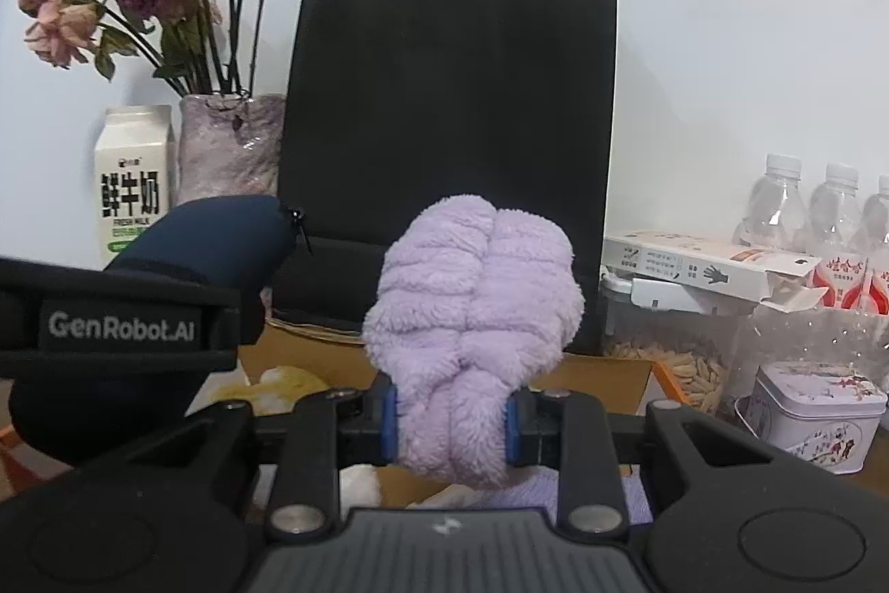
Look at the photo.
Q1. Teleop here, how wide is the lilac plush so I can set the jaws? (Unit: inches) No need to be exact.
A1. 2 inches

Q2. The cardboard box @ x=612, y=373 to the lilac plush @ x=475, y=298, how far? (Unit: inches) No need to be exact.
A2. 9 inches

Q3. Please report the distance between the lens and the lilac plush. (Unit: inches) No need to be exact.
A3. 5 inches

Q4. The cardboard box is how far from the camera? (Unit: inches) No need to be exact.
A4. 13 inches

